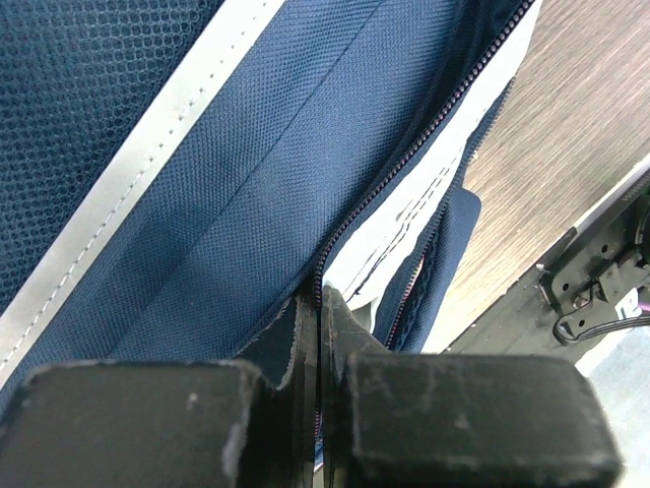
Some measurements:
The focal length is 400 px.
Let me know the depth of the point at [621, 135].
26.5 cm
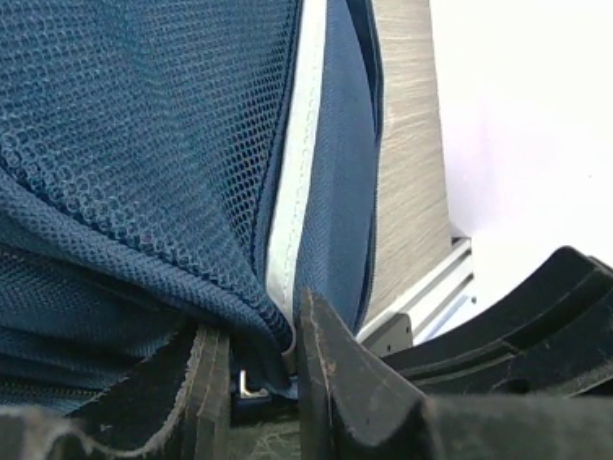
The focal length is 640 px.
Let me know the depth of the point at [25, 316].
11.7 cm
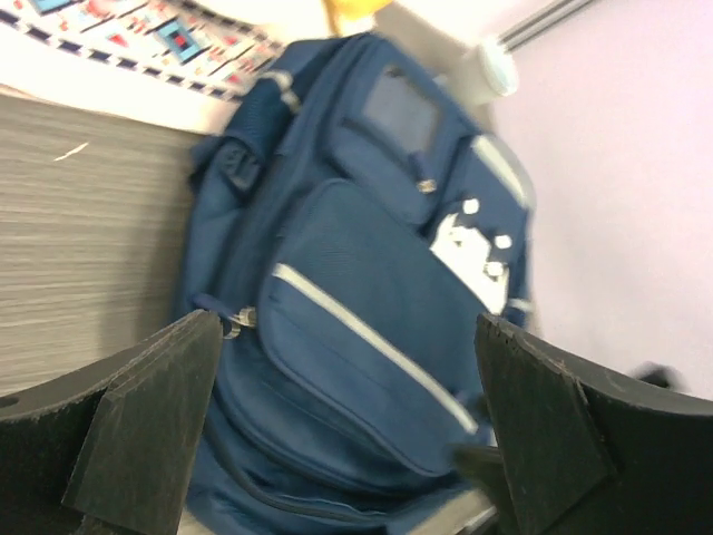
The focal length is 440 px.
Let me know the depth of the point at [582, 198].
72.1 cm
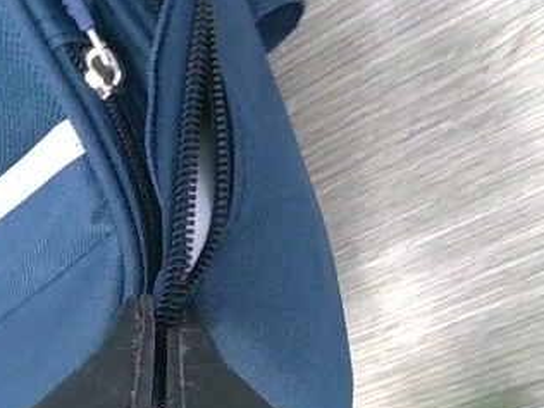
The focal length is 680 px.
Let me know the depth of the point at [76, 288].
16.9 cm
